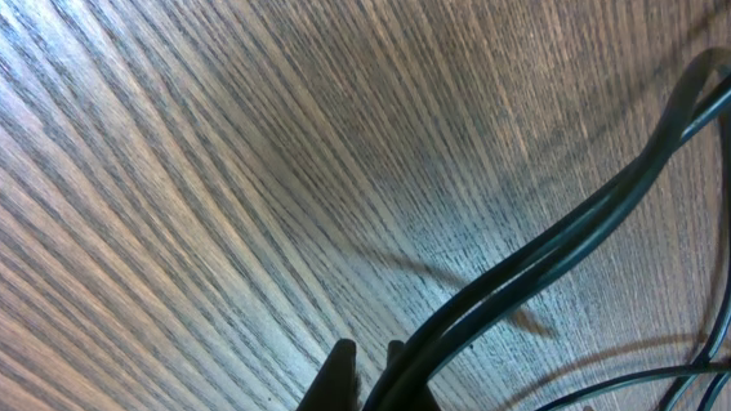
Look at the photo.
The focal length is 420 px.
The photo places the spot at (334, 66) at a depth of 8.7 cm.
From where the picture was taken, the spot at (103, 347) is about 12.1 cm away.
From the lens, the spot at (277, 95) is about 8.9 cm away.
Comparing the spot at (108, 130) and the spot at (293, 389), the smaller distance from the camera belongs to the spot at (108, 130).
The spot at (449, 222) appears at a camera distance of 11.0 cm.
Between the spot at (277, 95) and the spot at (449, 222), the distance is 5.3 cm.
